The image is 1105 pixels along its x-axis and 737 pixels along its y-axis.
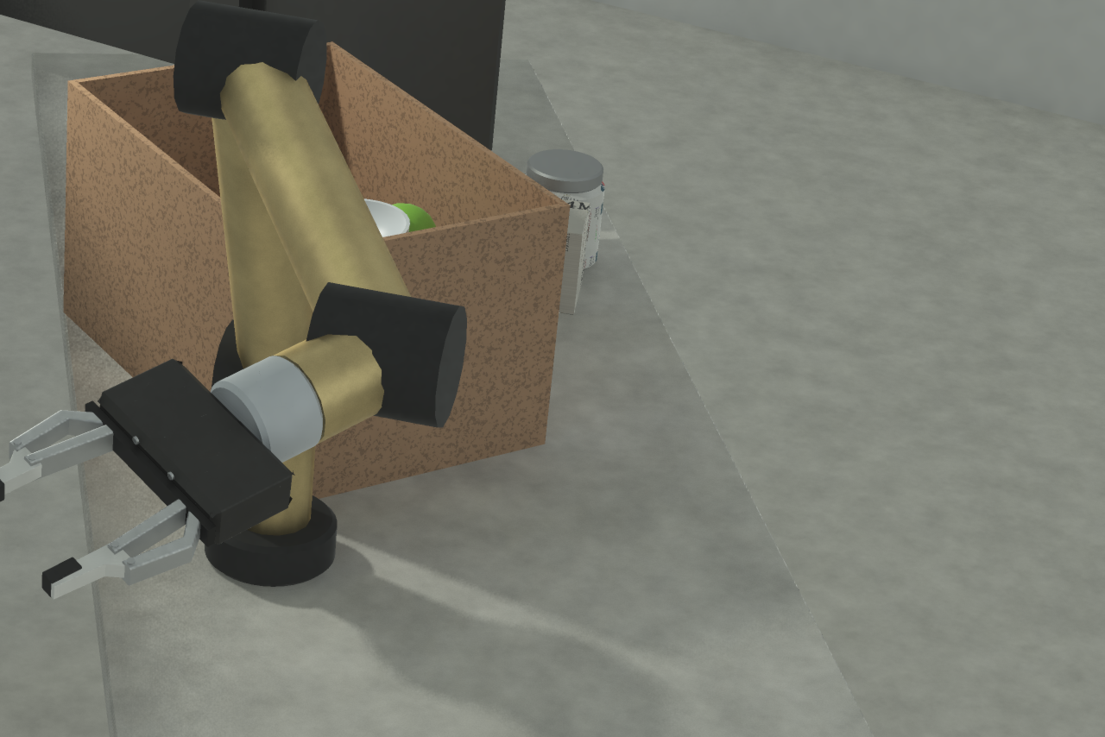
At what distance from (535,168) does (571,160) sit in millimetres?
43

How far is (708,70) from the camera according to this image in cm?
571.9

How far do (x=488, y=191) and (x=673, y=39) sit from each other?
344.5cm

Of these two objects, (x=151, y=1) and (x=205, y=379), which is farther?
(x=151, y=1)

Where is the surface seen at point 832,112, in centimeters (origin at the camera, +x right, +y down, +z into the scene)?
(53.1, -48.5, 558.3)

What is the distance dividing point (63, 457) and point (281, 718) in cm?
43.8

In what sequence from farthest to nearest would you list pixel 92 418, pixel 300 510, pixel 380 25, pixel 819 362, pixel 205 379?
pixel 819 362, pixel 380 25, pixel 205 379, pixel 300 510, pixel 92 418

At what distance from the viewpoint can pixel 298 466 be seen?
220.9 cm

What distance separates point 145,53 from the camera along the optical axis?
2.92 meters

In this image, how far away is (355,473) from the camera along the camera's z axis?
2364mm

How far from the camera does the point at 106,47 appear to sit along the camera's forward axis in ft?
18.15

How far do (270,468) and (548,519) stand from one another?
2.253 ft

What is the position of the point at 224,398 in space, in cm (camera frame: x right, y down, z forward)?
(-19.3, 1.7, 172.8)

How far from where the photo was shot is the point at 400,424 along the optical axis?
236.9 centimetres

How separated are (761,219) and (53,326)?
129.3cm

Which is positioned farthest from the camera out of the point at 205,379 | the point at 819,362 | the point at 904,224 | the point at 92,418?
the point at 904,224

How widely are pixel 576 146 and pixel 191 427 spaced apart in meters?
3.65

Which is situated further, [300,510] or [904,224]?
[904,224]

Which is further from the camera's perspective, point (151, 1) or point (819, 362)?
point (819, 362)

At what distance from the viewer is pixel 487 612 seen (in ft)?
7.30

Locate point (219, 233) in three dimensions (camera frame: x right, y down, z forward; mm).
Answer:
(-262, -106, 2319)

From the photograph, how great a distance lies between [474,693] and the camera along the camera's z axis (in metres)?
2.13

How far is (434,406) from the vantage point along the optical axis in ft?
5.78
